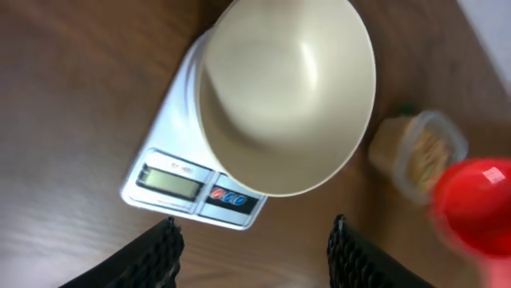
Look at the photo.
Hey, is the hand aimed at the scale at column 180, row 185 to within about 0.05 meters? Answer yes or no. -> No.
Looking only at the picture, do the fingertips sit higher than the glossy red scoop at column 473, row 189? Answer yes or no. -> No.
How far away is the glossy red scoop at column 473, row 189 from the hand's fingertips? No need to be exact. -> Around 0.18 meters to the glossy red scoop at column 473, row 189.
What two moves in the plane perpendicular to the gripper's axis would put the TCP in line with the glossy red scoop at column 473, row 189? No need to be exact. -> The alignment correction needed for the glossy red scoop at column 473, row 189 in the gripper's frame is 0.15 meters to the right and 0.04 meters down.
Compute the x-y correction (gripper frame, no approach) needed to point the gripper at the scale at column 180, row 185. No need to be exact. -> In the gripper frame, pointing the fingers straight at the scale at column 180, row 185 calls for a shift of 0.08 meters to the left and 0.08 meters down.
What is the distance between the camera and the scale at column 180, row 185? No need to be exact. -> Roughly 0.26 meters from the viewpoint.
